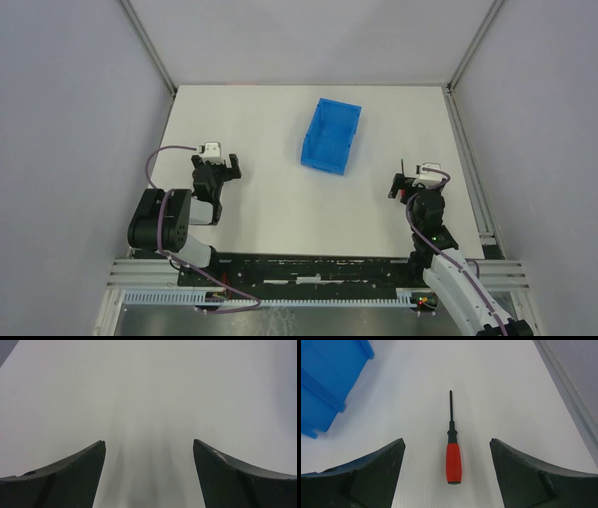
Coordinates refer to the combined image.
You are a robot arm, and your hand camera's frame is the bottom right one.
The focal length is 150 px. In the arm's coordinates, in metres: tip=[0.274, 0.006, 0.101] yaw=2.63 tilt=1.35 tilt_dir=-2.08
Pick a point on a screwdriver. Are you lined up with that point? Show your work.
Screwdriver: pixel (453, 461)
Going straight down, the gripper lands at: (448, 458)
Error right in the picture ~ 0.009 m
Error up in the picture ~ -0.003 m
Picture right, in the arm's axes = (cos(yaw), sin(yaw)) = (cos(2.63), sin(2.63)) = (-0.872, 0.490)
Picture up, in the arm's axes = (-sin(yaw), cos(yaw)) = (-0.490, -0.872)
Move = error right * picture right + error up * picture up = 0.009 * (-0.872, 0.490) + (-0.003) * (-0.490, -0.872) = (-0.006, 0.007) m
Goal = tip + move = (0.274, 0.006) + (-0.006, 0.007) = (0.268, 0.013) m
Distance to move = sqrt((-0.006)**2 + 0.007**2) = 0.009 m
Lined up (within 0.02 m)? 0.009 < 0.02, so yes
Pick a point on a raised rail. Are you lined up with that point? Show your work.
Raised rail: pixel (571, 399)
Going straight down, the gripper lands at: (448, 458)
Error right in the picture ~ 0.229 m
Error up in the picture ~ 0.114 m
Picture right, in the arm's axes = (cos(yaw), sin(yaw)) = (cos(2.63), sin(2.63)) = (-0.872, 0.490)
Picture up, in the arm's axes = (-sin(yaw), cos(yaw)) = (-0.490, -0.872)
Move = error right * picture right + error up * picture up = 0.229 * (-0.872, 0.490) + 0.114 * (-0.490, -0.872) = (-0.256, 0.013) m
Goal = tip + move = (0.274, 0.006) + (-0.256, 0.013) = (0.018, 0.019) m
Distance to move = sqrt((-0.256)**2 + 0.013**2) = 0.256 m
Lined up (within 0.02 m)? 0.256 >= 0.02, so no
